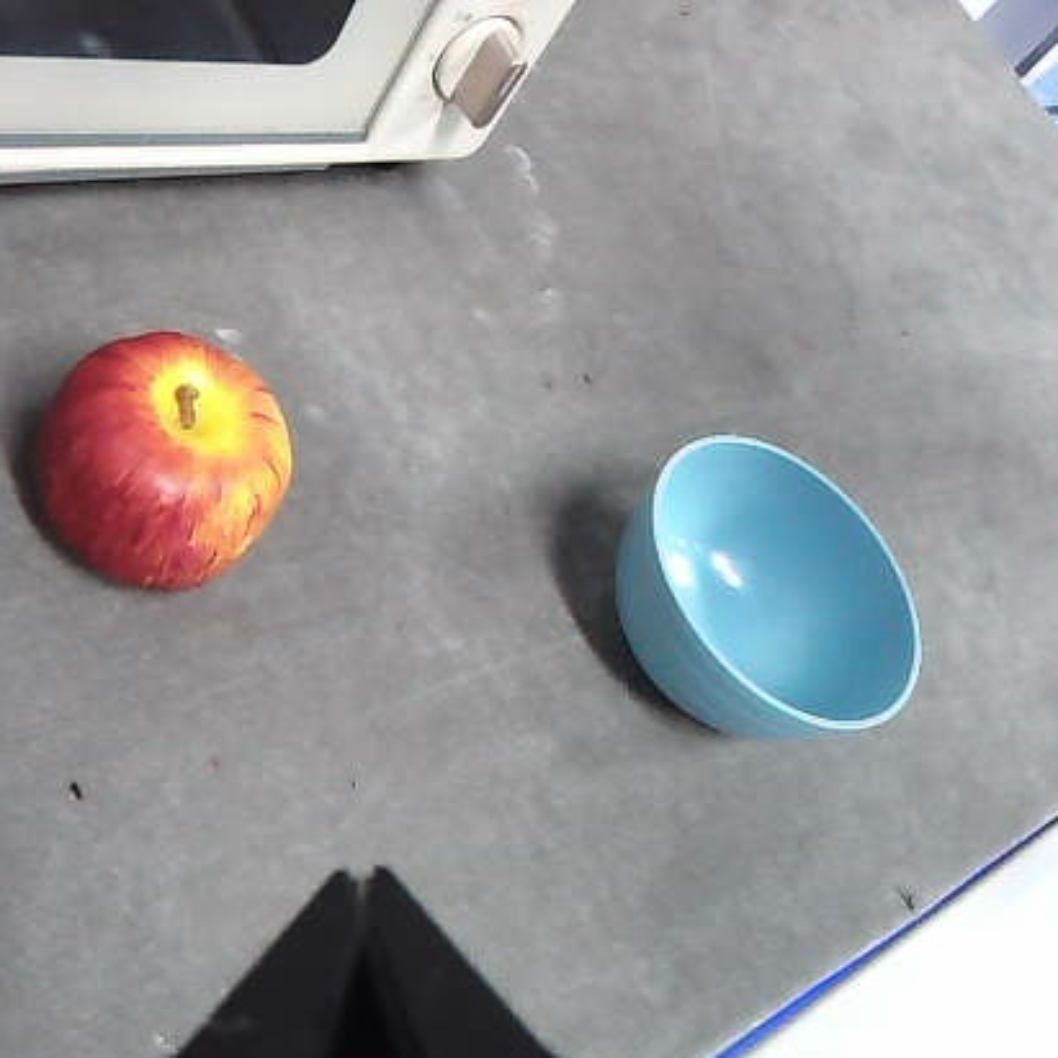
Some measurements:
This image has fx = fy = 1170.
If the photo were mistakenly rotated 180 degrees and then flipped left-to-right, which side of centre would the apple be on, right or left? Left.
Of the two sideways gaps around the apple, is the gap to the left border the smaller one? Yes.
